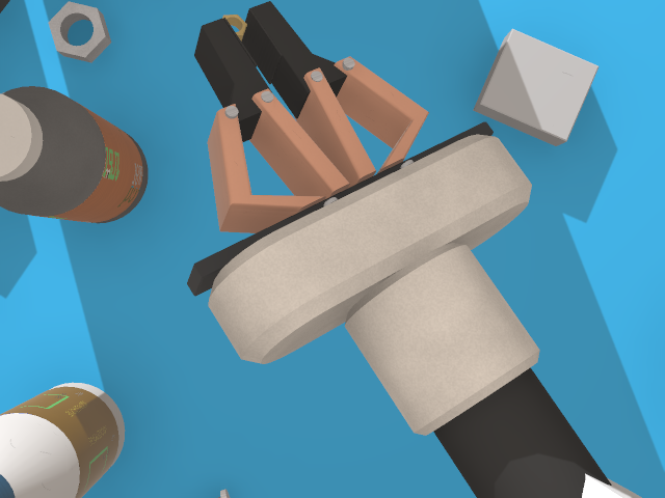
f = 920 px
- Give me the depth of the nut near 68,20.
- The camera is 18.5 inches from the nut near 68,20.
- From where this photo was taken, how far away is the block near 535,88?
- Roughly 18.1 inches from the viewpoint.
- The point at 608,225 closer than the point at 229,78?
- No.
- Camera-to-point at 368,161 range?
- Maybe 13.1 inches.
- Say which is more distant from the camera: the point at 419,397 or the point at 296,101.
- I'd go with the point at 296,101.
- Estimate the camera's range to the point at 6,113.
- Somewhere near 12.6 inches.
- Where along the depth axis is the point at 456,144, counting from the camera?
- Roughly 13.1 inches.
